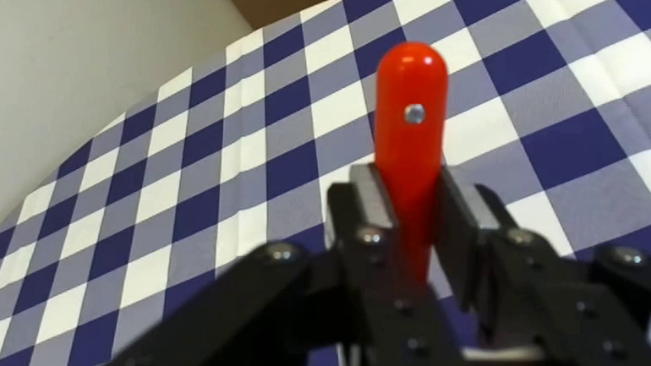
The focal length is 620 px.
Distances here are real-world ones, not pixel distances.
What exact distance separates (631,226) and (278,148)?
0.26 metres

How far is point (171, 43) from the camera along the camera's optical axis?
1.11 meters

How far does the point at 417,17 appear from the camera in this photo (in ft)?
1.65

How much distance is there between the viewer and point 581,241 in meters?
0.32

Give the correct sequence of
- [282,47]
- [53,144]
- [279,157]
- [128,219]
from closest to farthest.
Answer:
[279,157] → [128,219] → [282,47] → [53,144]

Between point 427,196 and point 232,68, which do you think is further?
point 232,68

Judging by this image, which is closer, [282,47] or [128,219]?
[128,219]

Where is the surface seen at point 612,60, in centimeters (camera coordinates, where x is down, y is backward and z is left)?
(-7.3, -37.2, -16.9)

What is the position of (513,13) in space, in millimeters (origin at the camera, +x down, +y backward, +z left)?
(-122, -444, -134)

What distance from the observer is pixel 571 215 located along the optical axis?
1.071 ft

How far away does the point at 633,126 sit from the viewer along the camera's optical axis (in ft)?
1.11

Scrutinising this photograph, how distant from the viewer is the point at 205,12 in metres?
1.23

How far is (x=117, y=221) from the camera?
546mm

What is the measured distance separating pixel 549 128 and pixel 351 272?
0.28 m

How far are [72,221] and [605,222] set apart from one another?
46.9 cm

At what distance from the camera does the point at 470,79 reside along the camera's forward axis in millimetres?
426

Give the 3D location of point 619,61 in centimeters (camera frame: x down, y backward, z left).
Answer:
(-7.2, -37.0, -17.2)

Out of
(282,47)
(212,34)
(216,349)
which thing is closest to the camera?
(216,349)

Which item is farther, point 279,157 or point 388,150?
point 279,157

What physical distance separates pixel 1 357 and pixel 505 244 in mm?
503

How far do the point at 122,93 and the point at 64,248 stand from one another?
0.48 meters

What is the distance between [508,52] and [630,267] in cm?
32.3

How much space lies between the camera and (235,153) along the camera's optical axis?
517 millimetres
